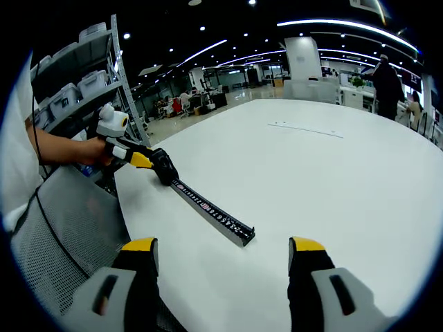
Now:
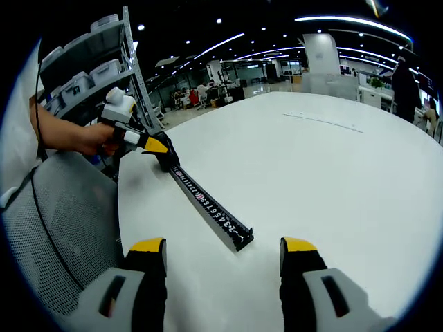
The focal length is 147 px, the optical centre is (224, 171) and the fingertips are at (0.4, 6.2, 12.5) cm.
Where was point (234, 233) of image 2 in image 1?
[240, 232]
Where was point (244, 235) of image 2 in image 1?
[248, 233]
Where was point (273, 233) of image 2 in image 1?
[278, 235]
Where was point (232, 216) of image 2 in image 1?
[236, 220]
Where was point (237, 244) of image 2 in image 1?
[244, 240]
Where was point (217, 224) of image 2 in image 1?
[225, 227]
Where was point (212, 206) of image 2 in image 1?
[217, 213]
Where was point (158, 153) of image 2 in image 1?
[152, 168]
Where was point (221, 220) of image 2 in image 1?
[227, 224]
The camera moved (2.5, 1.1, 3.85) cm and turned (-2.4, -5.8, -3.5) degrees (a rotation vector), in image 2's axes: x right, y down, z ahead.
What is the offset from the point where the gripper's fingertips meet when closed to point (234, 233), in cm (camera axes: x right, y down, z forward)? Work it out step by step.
Match in image 1: (240, 232)
Lens distortion: small
Corrected for the turn = (240, 232) rotated by (2.4, 5.8, 3.5) degrees = (251, 227)
Parallax in x = 251 − 234 = 17 px
Pixels from centre = 251 − 224 = 27 px
Depth = (focal length × move right − pixels from centre × move ahead) ÷ parallax = (147 × 2.5 − 27 × 3.85) ÷ 17 = (367.5 − 103.95) ÷ 17 = 263.55 ÷ 17 = 15.5 cm
Right of the camera ≈ 1.2 cm
Down from the camera ≈ 7.0 cm
Offset = (right, down, depth) − fingertips = (1.2, 7.0, 15.5) − (0.4, 6.2, 12.5) = (0.8, 0.8, 3.0) cm
Is that point where the fingertips would close? no
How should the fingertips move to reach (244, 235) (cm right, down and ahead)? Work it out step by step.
Match in image 1: (248, 233)
Lens distortion: small
Corrected for the turn = (248, 233) rotated by (2.4, 5.8, 3.5) degrees = (259, 229)
Parallax in x = 259 − 244 = 15 px
Pixels from centre = 259 − 224 = 35 px
Depth = (focal length × move right − pixels from centre × move ahead) ÷ parallax = (147 × 2.5 − 35 × 3.85) ÷ 15 = (367.5 − 134.75) ÷ 15 = 232.75 ÷ 15 = 15.5 cm
Right of the camera ≈ 2.4 cm
Down from the camera ≈ 7.2 cm
Offset = (right, down, depth) − fingertips = (2.4, 7.2, 15.5) − (0.4, 6.2, 12.5) = (2.0, 1.0, 3.0) cm
Is that point where the fingertips would close? no
